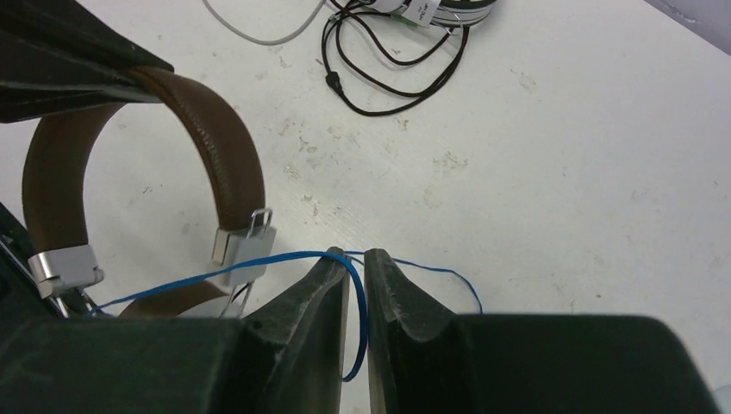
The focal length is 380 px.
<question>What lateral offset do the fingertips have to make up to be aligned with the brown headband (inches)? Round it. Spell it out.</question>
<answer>left: six inches</answer>
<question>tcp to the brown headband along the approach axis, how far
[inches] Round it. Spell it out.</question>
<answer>three inches</answer>
